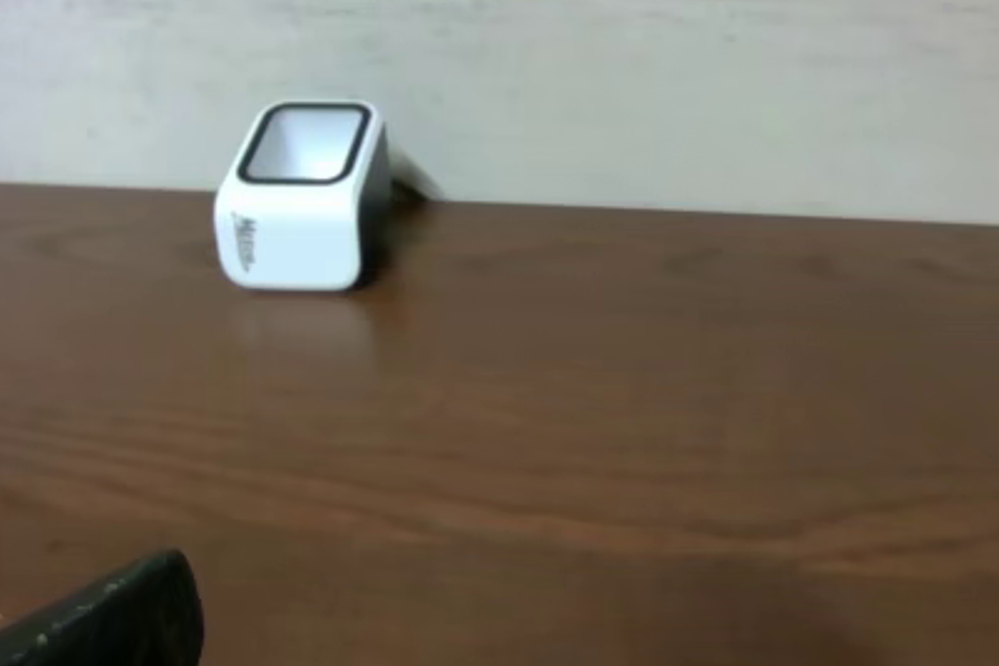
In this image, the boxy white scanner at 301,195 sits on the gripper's left.
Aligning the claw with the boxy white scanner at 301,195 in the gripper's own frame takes 17.4 cm to the left and 5.3 cm down.
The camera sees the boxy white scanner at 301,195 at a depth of 47.0 cm.
